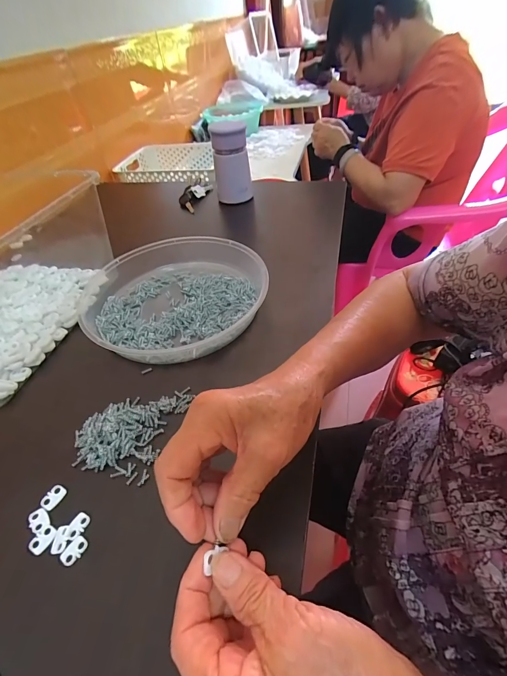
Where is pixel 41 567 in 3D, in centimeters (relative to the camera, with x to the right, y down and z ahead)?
(-15.5, 16.8, 24.1)

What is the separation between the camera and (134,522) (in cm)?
25.9

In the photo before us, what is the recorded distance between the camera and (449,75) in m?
0.717

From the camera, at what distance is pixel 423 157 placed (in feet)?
2.491

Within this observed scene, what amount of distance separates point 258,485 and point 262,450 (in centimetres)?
2.2

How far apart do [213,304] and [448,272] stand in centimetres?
26.6

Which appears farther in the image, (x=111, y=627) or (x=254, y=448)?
(x=111, y=627)

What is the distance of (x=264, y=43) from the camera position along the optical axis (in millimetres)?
2117

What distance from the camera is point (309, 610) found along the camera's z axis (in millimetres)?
157

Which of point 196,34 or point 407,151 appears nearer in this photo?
point 407,151

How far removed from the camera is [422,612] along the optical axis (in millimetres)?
253

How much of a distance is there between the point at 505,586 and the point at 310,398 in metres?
0.159

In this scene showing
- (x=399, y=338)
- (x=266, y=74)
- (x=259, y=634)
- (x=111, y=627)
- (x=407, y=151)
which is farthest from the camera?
(x=266, y=74)

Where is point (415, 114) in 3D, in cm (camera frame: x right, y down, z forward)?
(36.3, -50.2, 74.0)

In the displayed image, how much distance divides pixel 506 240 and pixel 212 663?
302mm

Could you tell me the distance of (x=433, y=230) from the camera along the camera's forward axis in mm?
915

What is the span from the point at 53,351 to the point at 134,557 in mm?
274

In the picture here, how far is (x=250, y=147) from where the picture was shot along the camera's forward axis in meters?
1.295

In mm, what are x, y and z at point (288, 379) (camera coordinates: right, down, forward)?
(23, 27, 215)

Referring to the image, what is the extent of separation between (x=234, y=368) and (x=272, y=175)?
0.883 metres

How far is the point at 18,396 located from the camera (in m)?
0.361

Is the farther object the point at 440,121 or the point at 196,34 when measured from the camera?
the point at 196,34

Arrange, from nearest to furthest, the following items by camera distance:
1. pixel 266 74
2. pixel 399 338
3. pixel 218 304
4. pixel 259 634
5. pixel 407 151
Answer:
pixel 259 634
pixel 399 338
pixel 218 304
pixel 407 151
pixel 266 74
